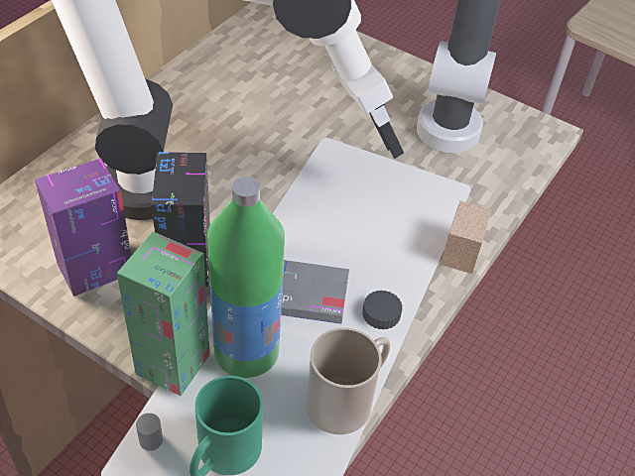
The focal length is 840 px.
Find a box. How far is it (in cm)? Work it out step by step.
Pixel: (465, 237)
Edge pixels: (456, 268), (475, 205)
Size in the image = √((475 − 456)² + (268 − 205)²) = 66 px
Real size ≈ 9.6 cm
Depth = focal length × real size / size in the image = 840 × 9.6 / 66 = 122.2 cm
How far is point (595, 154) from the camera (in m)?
2.65
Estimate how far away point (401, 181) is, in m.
1.36
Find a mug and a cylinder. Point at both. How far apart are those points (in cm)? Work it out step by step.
Mug: pixel (227, 415), depth ≈ 104.9 cm
Cylinder: pixel (149, 431), depth ≈ 99.7 cm
Difference in the image plane ≈ 8.8 cm
Depth difference = 104.9 − 99.7 = 5.2 cm
Distance = √(difference in the image plane² + depth difference²) = √(8.8² + 5.2²) = 10.2 cm
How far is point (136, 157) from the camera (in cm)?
118.7
